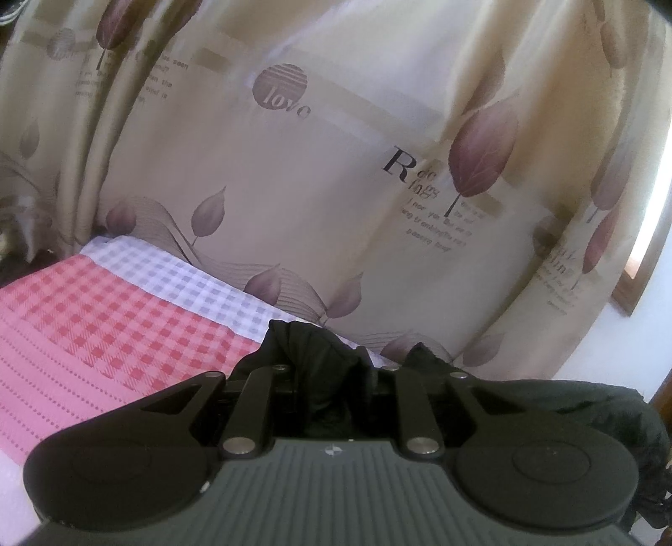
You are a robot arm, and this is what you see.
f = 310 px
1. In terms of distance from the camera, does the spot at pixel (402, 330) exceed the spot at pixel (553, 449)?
yes
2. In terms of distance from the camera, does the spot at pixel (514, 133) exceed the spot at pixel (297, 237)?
no
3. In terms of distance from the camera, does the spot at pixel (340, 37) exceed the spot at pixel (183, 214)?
no
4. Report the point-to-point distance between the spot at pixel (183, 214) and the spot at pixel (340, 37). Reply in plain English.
Straight-line distance, the spot at pixel (183, 214) to the spot at pixel (340, 37): 37.7 cm.
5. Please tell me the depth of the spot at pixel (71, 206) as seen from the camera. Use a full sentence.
The spot at pixel (71, 206) is at a depth of 38.0 cm.
